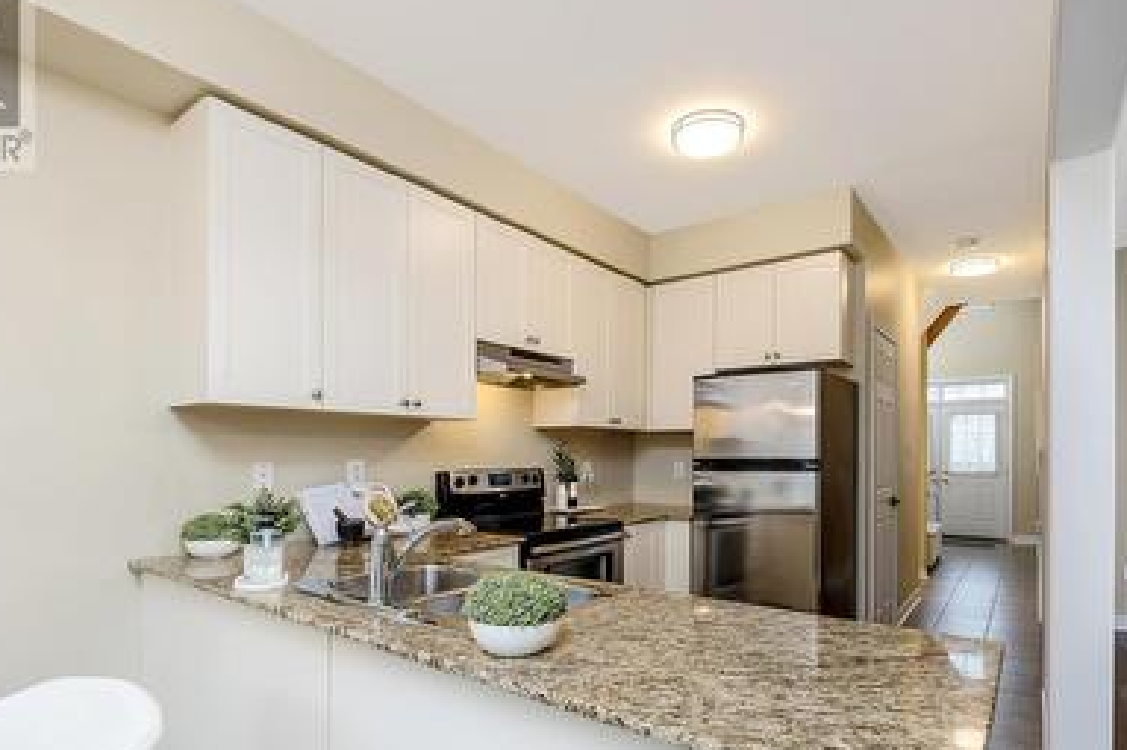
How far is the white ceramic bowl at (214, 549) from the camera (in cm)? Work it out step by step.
Endpoints: (183, 548), (240, 547)
Real span ≈ 18.5 cm
Span in pixels = √((240 - 183)² + (548 - 547)²) = 57 px
Focal length ≈ 620 px
Distance from the camera = focal length × real span / span in pixels = 620 × 18.5 / 57 = 201.2 cm
